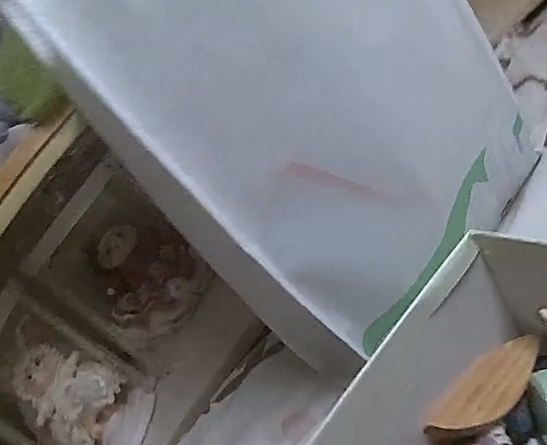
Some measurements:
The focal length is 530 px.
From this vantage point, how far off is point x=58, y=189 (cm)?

approximately 50.4cm

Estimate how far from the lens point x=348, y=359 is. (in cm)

approximately 36.7cm

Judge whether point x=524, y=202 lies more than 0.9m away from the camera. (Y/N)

N

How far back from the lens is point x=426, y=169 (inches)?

approximately 13.6in

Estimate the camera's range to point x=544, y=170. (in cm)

approximately 43.3cm

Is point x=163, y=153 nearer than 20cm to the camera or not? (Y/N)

N

